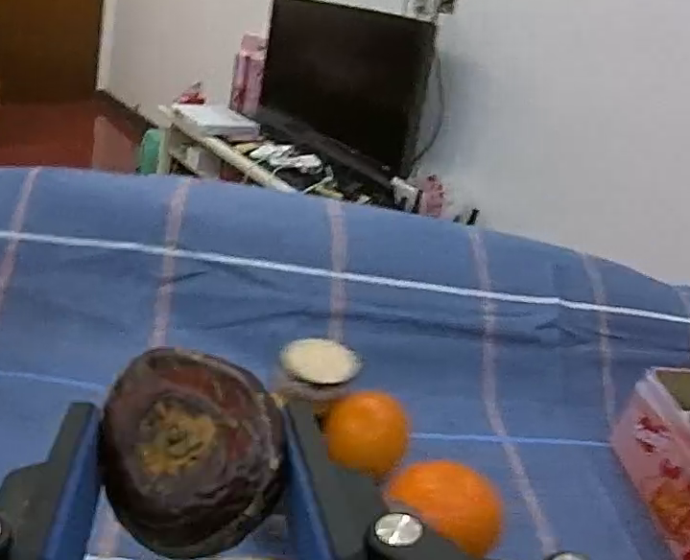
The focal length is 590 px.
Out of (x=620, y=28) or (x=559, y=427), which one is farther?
(x=620, y=28)

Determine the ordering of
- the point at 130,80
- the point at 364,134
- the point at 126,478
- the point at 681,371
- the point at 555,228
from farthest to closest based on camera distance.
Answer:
the point at 130,80, the point at 364,134, the point at 555,228, the point at 681,371, the point at 126,478

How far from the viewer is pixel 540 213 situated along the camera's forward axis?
1.445 metres

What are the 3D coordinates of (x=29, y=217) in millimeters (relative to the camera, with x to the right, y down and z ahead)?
(-174, -36, 291)

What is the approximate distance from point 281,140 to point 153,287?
1.759 metres

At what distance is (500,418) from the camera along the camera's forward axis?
306mm

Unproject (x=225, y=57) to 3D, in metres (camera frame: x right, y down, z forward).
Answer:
(-0.528, -1.053, 2.593)

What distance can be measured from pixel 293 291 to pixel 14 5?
4.141 metres

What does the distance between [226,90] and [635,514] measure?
8.634 ft

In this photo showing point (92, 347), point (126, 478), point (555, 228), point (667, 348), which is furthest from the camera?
point (555, 228)

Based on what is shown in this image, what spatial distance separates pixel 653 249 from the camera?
3.978ft

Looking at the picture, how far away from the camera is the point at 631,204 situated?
4.085 ft

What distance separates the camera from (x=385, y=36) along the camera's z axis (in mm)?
1580

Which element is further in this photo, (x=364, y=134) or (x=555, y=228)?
(x=364, y=134)

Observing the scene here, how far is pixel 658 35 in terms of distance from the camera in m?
1.118

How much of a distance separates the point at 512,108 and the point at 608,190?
0.347 m

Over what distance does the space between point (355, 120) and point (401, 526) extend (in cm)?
172.7

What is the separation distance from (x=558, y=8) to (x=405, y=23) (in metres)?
0.434

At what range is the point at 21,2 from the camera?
10.803ft

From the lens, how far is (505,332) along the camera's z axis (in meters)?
0.333

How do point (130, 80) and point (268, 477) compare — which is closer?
point (268, 477)

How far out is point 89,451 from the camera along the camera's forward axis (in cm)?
9.6

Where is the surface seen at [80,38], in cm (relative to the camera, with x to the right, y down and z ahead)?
(-184.6, -178.7, 370.7)
